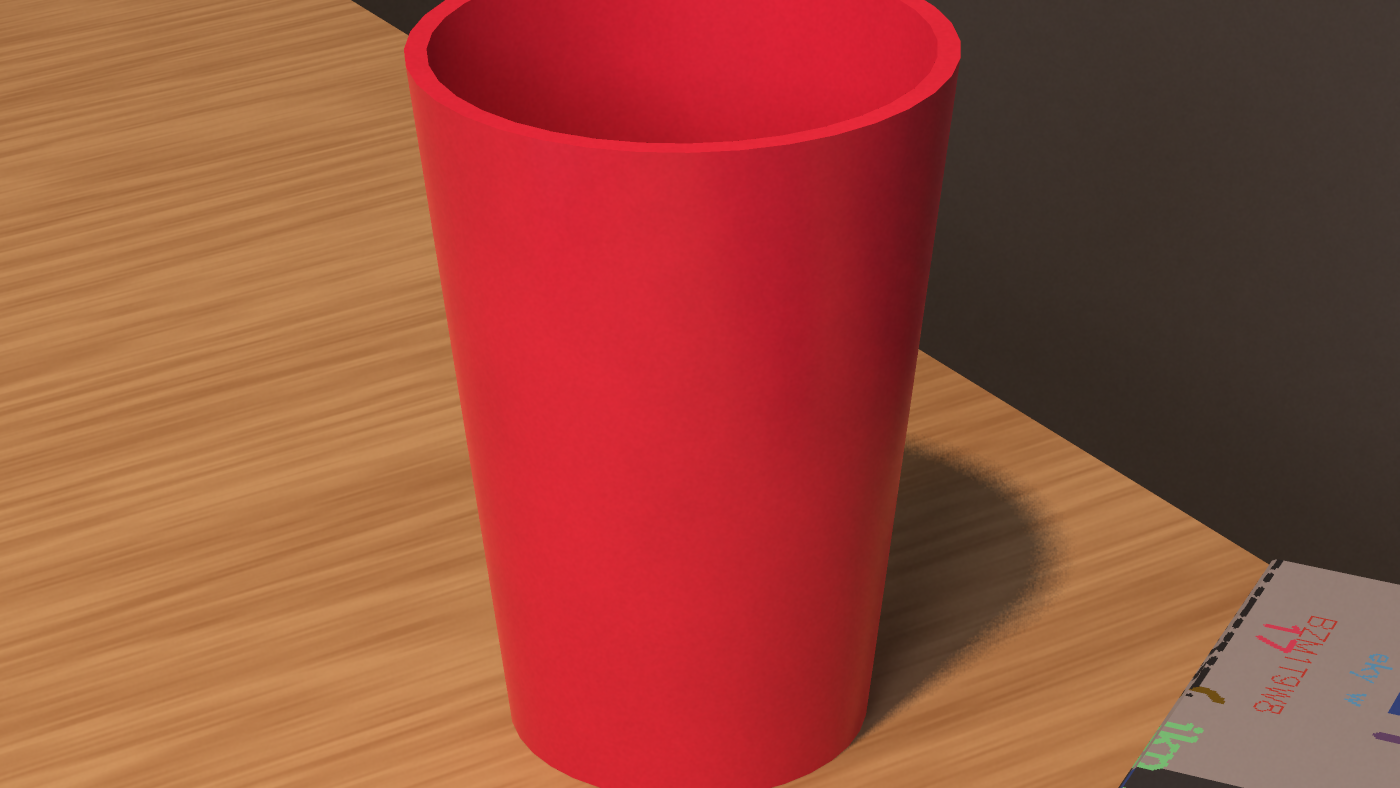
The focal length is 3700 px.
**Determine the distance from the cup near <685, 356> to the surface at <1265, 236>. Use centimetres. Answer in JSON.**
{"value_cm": 40.4}

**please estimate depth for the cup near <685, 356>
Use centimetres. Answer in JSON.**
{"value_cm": 47.3}

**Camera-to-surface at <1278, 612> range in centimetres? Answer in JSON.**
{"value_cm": 41.2}

